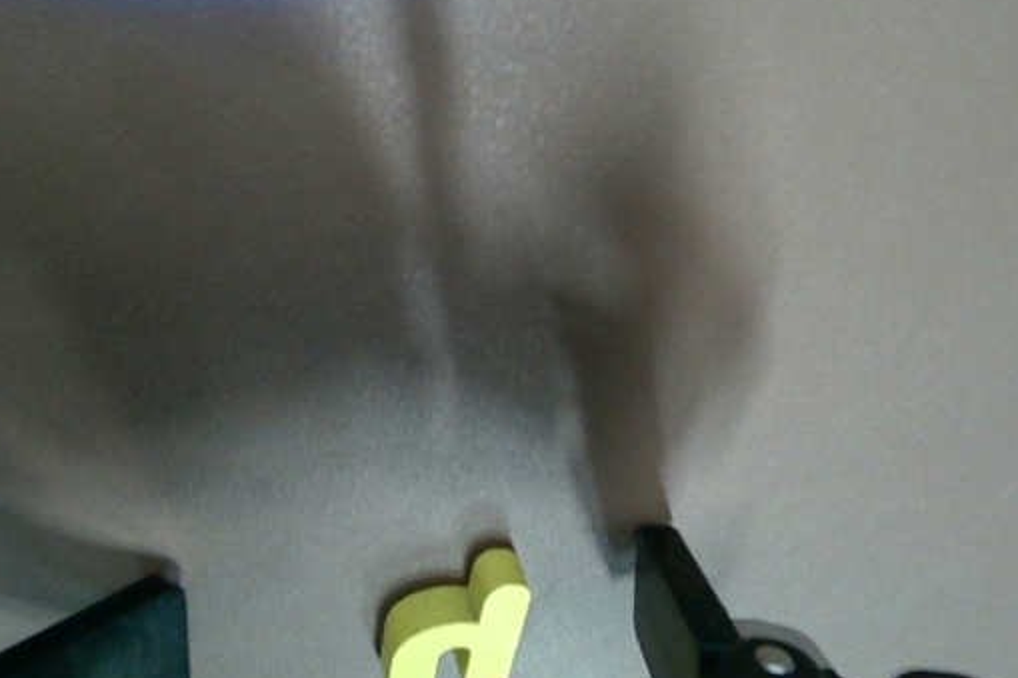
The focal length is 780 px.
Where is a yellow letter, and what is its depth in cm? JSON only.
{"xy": [473, 619], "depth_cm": 13.3}
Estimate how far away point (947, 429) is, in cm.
14.5
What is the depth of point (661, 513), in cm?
14.0
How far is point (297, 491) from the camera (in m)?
0.12
